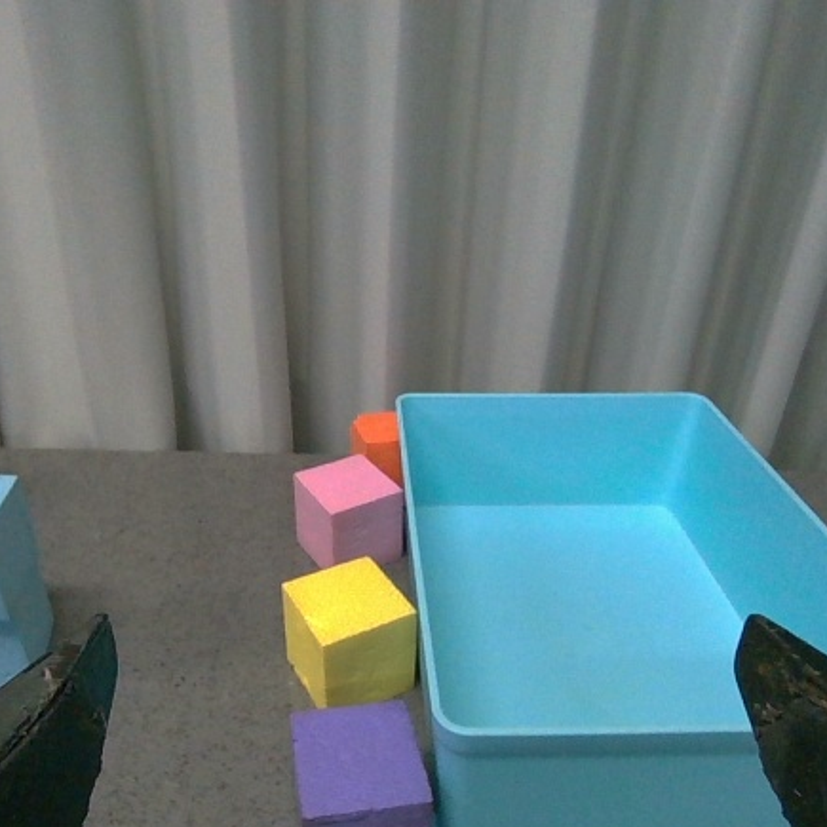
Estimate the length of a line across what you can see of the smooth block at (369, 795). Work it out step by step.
Physical span ≈ 5.9 cm
Endpoints: (298, 803), (430, 789)
Span in pixels = √((430 − 298)² + (803 − 789)²) = 133 px
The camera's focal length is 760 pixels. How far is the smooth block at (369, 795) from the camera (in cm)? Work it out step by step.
Depth = focal length × physical span / span in pixels = 760 × 5.9 / 133 = 33.7 cm
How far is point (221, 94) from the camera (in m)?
0.570
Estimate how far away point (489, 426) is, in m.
0.601
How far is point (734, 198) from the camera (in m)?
0.613
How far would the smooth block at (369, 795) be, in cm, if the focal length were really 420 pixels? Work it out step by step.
Depth = focal length × physical span / span in pixels = 420 × 5.9 / 133 = 18.6 cm
